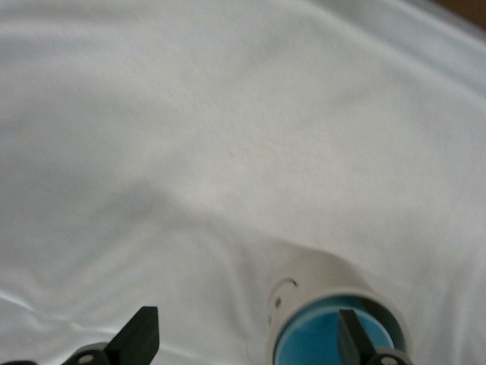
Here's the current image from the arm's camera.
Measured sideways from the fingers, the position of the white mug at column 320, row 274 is 5 centimeters to the right.
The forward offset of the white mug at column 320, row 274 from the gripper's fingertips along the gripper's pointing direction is 7 centimeters.
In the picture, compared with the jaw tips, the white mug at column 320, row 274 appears higher.
